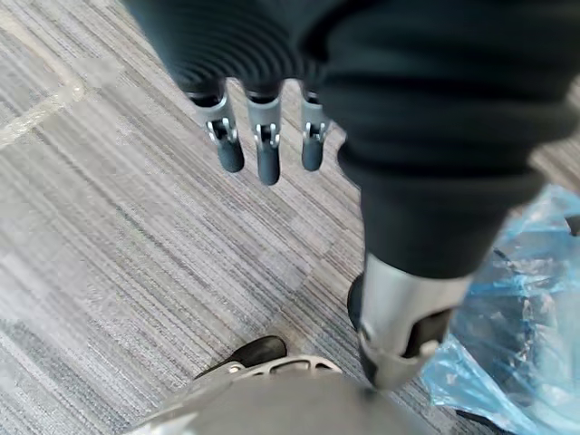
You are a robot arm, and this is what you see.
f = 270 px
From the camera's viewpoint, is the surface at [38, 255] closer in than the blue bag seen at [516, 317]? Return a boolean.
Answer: False
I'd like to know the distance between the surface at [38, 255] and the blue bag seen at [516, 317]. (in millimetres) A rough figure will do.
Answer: 826 mm
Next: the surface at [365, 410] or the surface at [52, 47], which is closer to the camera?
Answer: The surface at [365, 410]
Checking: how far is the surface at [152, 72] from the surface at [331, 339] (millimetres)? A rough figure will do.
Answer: 735 mm
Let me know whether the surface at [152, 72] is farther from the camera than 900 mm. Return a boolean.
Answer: False
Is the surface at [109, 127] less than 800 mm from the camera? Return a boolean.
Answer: True
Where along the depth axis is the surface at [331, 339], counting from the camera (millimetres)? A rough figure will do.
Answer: 574 mm
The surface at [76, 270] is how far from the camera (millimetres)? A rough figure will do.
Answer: 515 mm
